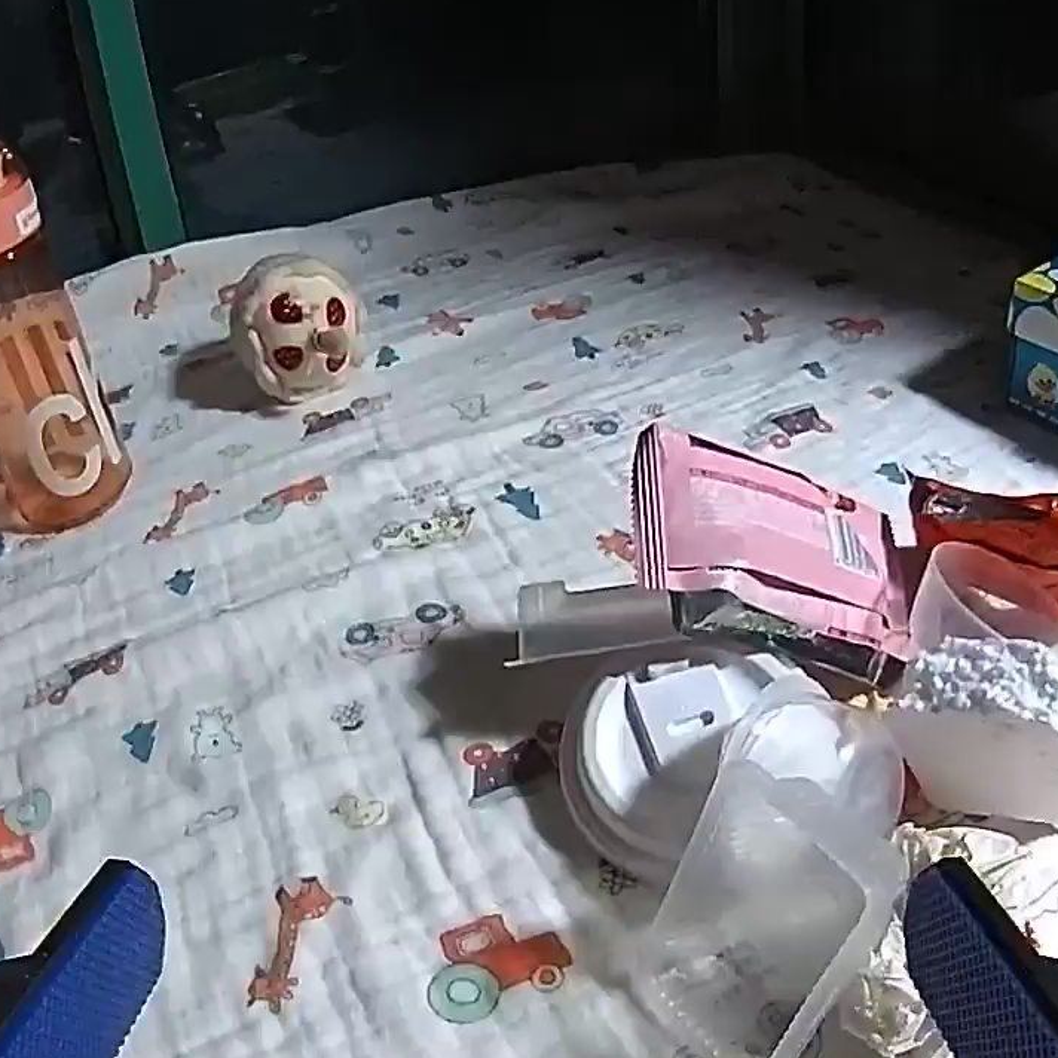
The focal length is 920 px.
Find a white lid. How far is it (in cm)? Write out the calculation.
Position in the image: (639, 751)
Opposite edges: (586, 836), (733, 655)
Size in the image = √((733 - 586)² + (836 - 655)²) = 233 px
Actual size ≈ 7.8 cm
Distance from the camera = focal length × actual size / size in the image = 920 × 7.8 / 233 = 30.8 cm
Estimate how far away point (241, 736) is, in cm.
34.7
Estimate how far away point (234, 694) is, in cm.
36.3
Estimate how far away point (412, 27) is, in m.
0.64
